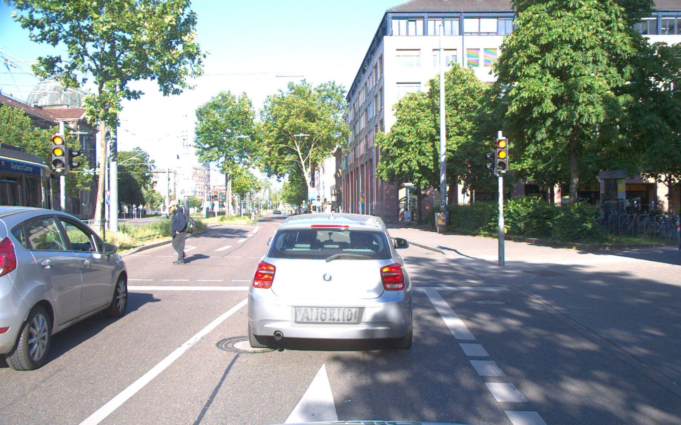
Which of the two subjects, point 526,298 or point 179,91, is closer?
point 526,298

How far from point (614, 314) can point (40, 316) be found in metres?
7.25

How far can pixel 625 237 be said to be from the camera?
19975 mm

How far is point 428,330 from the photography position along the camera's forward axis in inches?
280

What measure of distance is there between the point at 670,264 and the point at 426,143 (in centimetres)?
2314

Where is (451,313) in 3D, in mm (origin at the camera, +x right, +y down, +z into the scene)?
(1521, 1440, 8270)

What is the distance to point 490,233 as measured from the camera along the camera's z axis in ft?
90.8

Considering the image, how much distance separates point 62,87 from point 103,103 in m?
4.08

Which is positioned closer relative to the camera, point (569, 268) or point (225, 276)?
point (225, 276)

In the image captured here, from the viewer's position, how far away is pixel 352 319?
5663mm

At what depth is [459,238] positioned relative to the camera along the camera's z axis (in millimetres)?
27414

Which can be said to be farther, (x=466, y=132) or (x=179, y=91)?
(x=466, y=132)

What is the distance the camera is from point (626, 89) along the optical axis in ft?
72.8

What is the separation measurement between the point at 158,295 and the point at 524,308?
6041 millimetres

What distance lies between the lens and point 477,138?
30.6 m

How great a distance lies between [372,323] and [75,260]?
10.7 feet

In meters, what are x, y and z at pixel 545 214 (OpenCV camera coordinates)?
(8.10, 0.22, 23.30)

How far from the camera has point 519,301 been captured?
949cm

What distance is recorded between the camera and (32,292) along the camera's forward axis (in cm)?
513

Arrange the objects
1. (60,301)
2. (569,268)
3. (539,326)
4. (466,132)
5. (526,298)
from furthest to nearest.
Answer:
(466,132), (569,268), (526,298), (539,326), (60,301)

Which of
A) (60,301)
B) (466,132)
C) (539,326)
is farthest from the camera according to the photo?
(466,132)

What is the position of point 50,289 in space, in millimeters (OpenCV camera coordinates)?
(-2788, 725, 5410)

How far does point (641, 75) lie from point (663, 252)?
748 cm
